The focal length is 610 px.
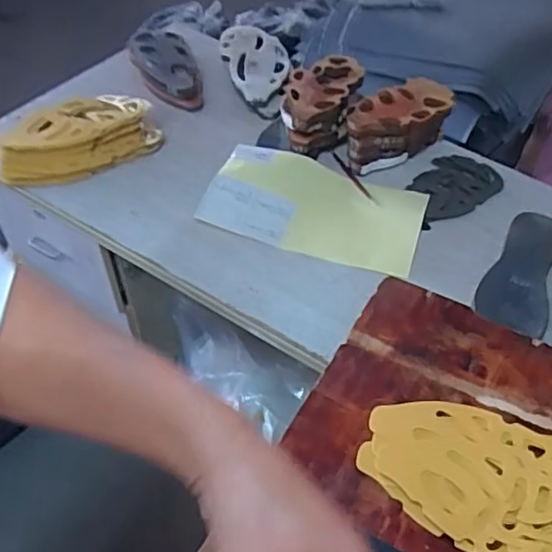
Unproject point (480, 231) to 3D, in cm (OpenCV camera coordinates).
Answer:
(34.0, -6.6, 99.0)

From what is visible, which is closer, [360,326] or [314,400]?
[314,400]

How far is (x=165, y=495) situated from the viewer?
4.566ft

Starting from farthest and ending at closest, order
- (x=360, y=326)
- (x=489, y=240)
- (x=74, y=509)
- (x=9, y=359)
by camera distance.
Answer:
(x=74, y=509), (x=489, y=240), (x=360, y=326), (x=9, y=359)

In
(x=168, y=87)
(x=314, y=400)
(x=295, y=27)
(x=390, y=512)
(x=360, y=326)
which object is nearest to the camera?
(x=390, y=512)

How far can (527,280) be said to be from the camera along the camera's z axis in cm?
89.4

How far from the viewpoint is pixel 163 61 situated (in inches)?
49.69

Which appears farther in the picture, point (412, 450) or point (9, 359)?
point (412, 450)

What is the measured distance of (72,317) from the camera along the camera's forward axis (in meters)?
0.370

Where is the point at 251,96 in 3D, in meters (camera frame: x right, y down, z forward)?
(-0.041, -0.328, 1.221)

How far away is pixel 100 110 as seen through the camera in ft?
3.543

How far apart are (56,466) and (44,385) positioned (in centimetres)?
128.1

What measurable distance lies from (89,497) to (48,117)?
86.3 centimetres

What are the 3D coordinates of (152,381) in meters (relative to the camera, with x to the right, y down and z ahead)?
(-0.066, 0.060, 0.332)

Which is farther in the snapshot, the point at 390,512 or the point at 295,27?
the point at 295,27

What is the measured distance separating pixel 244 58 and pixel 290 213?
0.396 meters

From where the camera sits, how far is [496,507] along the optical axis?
0.529 meters

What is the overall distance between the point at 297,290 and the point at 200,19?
71.36 inches

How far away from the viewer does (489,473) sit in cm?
55.2

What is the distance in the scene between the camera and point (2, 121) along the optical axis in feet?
3.970

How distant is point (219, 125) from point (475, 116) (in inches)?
29.16

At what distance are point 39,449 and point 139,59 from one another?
3.088 feet

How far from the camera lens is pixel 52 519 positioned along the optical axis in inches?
55.44
